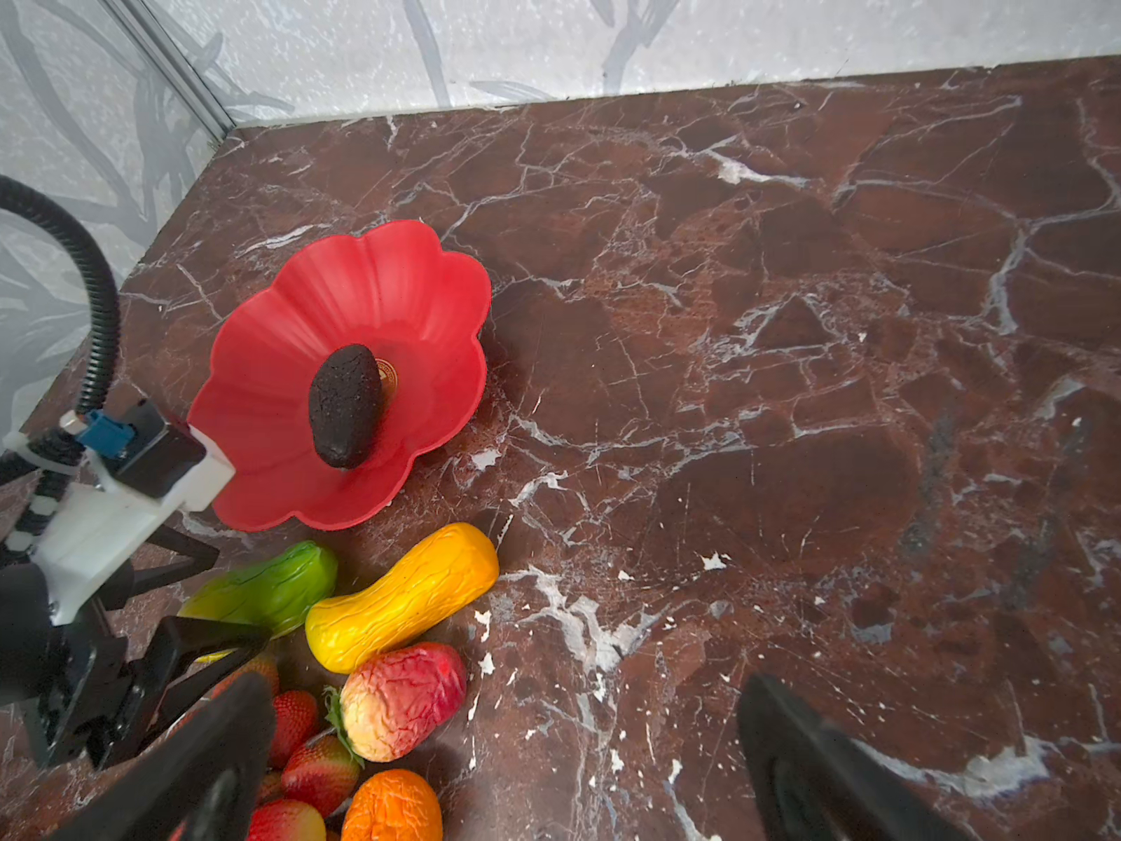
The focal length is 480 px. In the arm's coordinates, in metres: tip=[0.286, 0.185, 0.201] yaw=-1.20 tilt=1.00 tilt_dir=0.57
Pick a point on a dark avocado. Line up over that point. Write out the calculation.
Dark avocado: at (347, 407)
Where the gripper would land: (605, 699)
Error right in the picture ≈ -0.158 m
Error up in the picture ≈ 0.174 m
Picture right, in the arm's axes = (cos(yaw), sin(yaw)) = (cos(-1.20), sin(-1.20)) = (0.362, -0.932)
Picture up, in the arm's axes = (-sin(yaw), cos(yaw)) = (0.932, 0.362)
Move = error right · picture right + error up · picture up = -0.158 · (0.362, -0.932) + 0.174 · (0.932, 0.362) = (0.105, 0.210) m
New position = tip + move = (0.286, 0.185) + (0.105, 0.210) = (0.391, 0.395) m
Distance to move = √(0.105² + 0.210²) = 0.235 m
Already lined up (within 0.02 m)? 0.235 ≥ 0.02, so no
